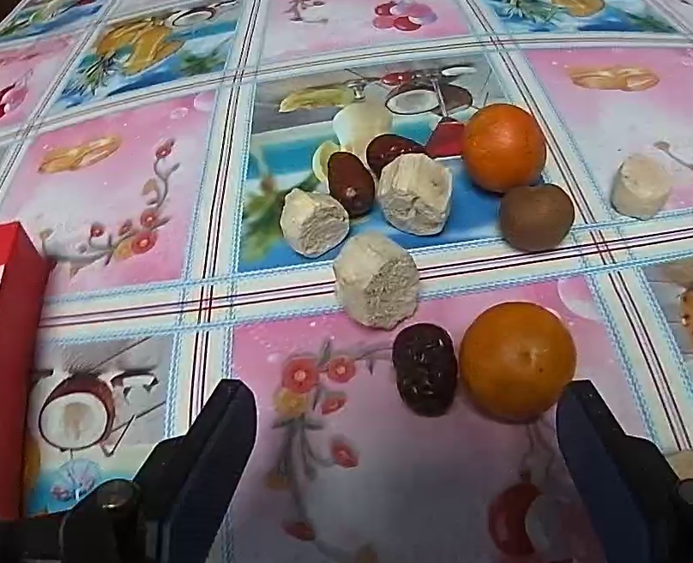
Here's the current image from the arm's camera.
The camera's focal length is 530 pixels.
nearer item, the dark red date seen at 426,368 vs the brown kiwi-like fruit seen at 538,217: the dark red date
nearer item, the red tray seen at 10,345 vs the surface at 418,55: the red tray seen at 10,345
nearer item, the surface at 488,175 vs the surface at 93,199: the surface at 488,175
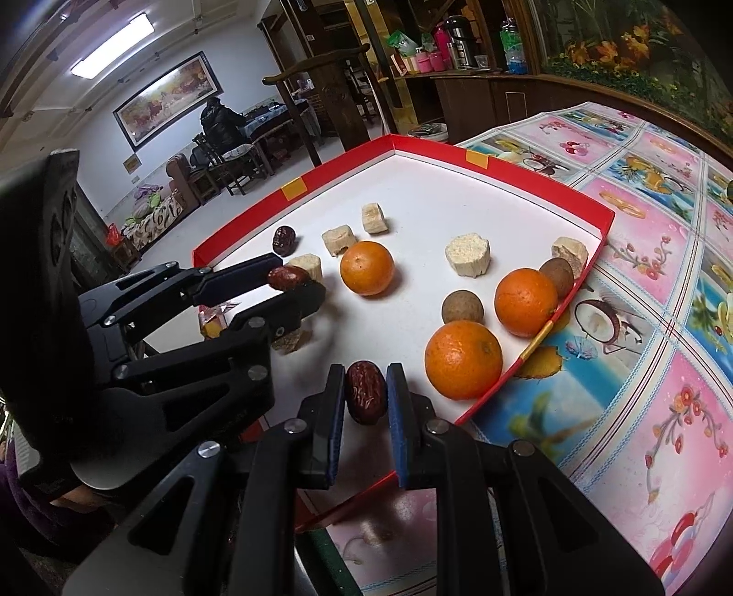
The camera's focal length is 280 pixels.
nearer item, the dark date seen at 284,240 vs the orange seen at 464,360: the orange
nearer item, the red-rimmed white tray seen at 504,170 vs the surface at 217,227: the red-rimmed white tray seen at 504,170
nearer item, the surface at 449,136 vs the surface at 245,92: the surface at 449,136
